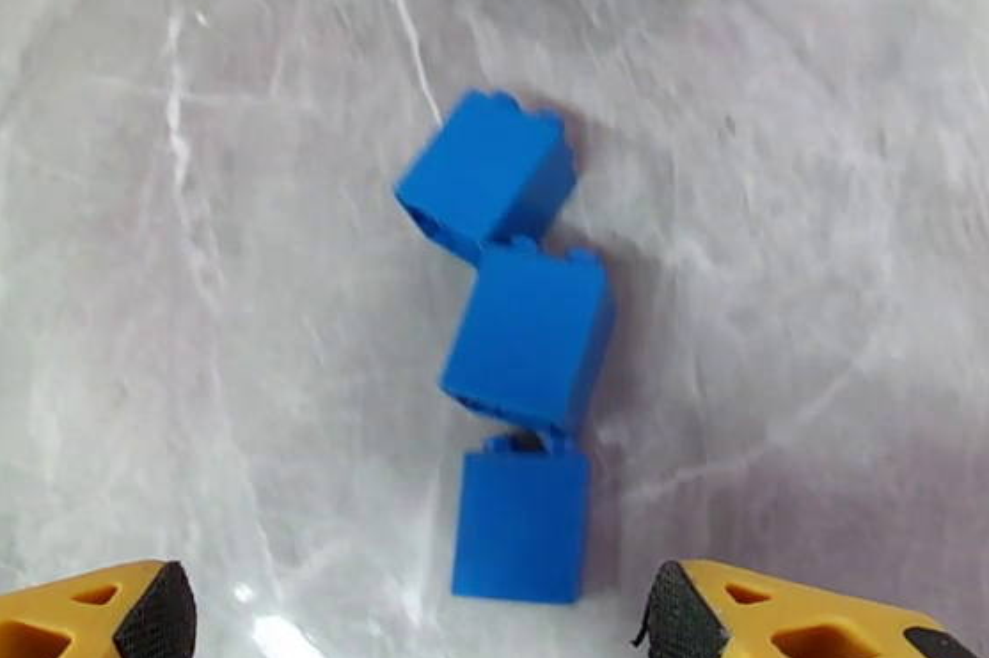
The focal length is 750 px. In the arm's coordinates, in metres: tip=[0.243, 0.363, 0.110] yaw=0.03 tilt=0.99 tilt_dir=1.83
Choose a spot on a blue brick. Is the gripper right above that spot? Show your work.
Blue brick: at (519, 550)
Going straight down, the gripper lands at: (537, 591)
Error right in the picture ≈ -0.005 m
Error up in the picture ≈ 0.010 m
Picture right, in the arm's axes = (cos(yaw), sin(yaw)) = (cos(0.03), sin(0.03)) = (1.000, 0.030)
Picture up, in the arm's axes = (-sin(yaw), cos(yaw)) = (-0.030, 1.000)
Move = error right · picture right + error up · picture up = -0.005 · (1.000, 0.030) + 0.010 · (-0.030, 1.000) = (-0.005, 0.010) m
Goal = tip + move = (0.243, 0.363) + (-0.005, 0.010) = (0.238, 0.373) m
Distance to move = √((-0.005)² + 0.010²) = 0.011 m
Lined up (within 0.02 m)? 0.011 < 0.02, so yes
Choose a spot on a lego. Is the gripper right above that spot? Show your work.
Lego: at (494, 176)
Going straight down, the gripper lands at: (537, 591)
Error right in the picture ≈ -0.003 m
Error up in the picture ≈ 0.104 m
Picture right, in the arm's axes = (cos(yaw), sin(yaw)) = (cos(0.03), sin(0.03)) = (1.000, 0.030)
Picture up, in the arm's axes = (-sin(yaw), cos(yaw)) = (-0.030, 1.000)
Move = error right · picture right + error up · picture up = -0.003 · (1.000, 0.030) + 0.104 · (-0.030, 1.000) = (-0.006, 0.104) m
Goal = tip + move = (0.243, 0.363) + (-0.006, 0.104) = (0.237, 0.467) m
Distance to move = √((-0.006)² + 0.104²) = 0.104 m
Lined up (within 0.02 m)? 0.104 ≥ 0.02, so no
